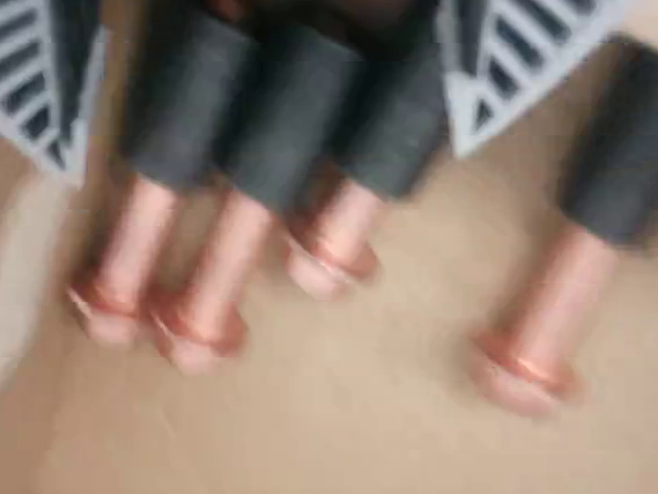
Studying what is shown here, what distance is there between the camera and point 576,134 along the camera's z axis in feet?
0.421

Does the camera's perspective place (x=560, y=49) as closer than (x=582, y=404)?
Yes

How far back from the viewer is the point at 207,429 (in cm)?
15.7

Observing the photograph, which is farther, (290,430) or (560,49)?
(290,430)

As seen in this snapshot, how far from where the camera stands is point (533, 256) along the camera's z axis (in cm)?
13.6

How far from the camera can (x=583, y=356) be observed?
141mm

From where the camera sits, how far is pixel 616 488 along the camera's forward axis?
145mm

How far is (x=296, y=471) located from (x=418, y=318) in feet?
0.194

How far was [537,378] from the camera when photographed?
13.2 cm

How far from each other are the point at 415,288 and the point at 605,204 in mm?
49

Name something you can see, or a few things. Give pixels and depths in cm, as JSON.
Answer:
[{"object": "sleeved bolts", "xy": [295, 120], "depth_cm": 11.8}]

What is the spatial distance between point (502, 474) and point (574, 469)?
1.9cm

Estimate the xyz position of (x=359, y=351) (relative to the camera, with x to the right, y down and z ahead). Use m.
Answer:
(0.008, 0.029, 0.147)

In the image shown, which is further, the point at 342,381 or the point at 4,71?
the point at 342,381

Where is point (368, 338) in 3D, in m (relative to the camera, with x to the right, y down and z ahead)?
(0.011, 0.025, 0.146)

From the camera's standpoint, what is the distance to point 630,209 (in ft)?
0.396

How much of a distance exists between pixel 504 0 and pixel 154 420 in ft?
0.471

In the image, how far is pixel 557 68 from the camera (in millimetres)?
94
